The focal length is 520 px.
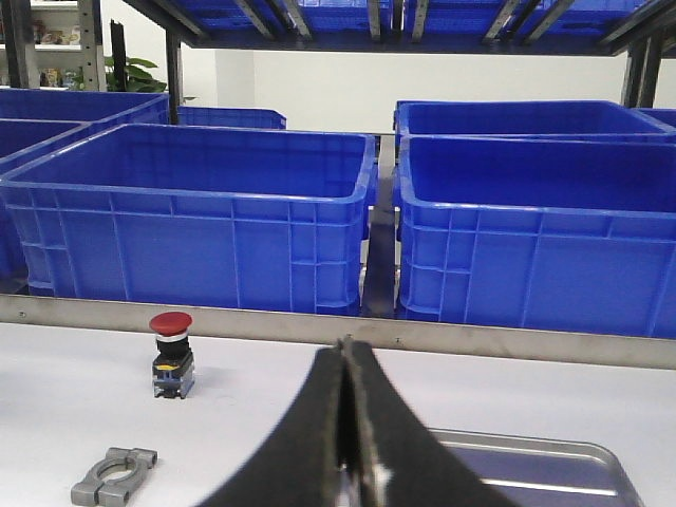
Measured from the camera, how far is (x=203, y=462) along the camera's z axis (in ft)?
1.360

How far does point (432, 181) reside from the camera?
0.832 m

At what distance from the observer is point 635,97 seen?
2.001m

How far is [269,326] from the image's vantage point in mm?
611

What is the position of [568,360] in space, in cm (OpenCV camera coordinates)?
(26.1, 13.3, 58.4)

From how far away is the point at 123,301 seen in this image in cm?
63.6

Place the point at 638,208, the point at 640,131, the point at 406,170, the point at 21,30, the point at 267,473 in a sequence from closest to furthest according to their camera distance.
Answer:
1. the point at 267,473
2. the point at 406,170
3. the point at 638,208
4. the point at 640,131
5. the point at 21,30

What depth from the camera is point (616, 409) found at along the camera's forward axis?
0.499m

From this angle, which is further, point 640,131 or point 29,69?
point 29,69

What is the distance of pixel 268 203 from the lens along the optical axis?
55.9 cm

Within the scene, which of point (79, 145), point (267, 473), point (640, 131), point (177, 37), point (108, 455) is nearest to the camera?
point (267, 473)

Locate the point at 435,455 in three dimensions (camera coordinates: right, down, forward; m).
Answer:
(0.014, 0.030, 0.072)

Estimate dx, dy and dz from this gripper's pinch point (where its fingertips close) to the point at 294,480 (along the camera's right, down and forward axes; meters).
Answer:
(-0.008, -0.001, -0.050)

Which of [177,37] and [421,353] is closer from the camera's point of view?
[421,353]

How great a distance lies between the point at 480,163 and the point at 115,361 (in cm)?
58.3

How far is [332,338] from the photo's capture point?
0.606 metres

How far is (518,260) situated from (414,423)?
19.94 inches

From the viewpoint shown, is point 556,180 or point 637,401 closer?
point 637,401

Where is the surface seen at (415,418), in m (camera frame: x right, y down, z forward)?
(0.012, 0.027, 0.081)

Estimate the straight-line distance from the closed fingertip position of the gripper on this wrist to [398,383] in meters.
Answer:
0.435

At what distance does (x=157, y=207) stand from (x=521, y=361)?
437 millimetres

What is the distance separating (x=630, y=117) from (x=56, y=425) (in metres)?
0.975

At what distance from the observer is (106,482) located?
375 mm

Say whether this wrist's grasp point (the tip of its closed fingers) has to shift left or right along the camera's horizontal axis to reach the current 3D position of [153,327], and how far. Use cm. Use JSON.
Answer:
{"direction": "left", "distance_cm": 16.9}

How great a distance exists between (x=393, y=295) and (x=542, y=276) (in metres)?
0.175

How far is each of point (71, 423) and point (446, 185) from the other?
0.607 metres

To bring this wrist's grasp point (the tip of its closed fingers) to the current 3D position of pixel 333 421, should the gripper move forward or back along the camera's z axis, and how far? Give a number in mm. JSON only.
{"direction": "back", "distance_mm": 34}
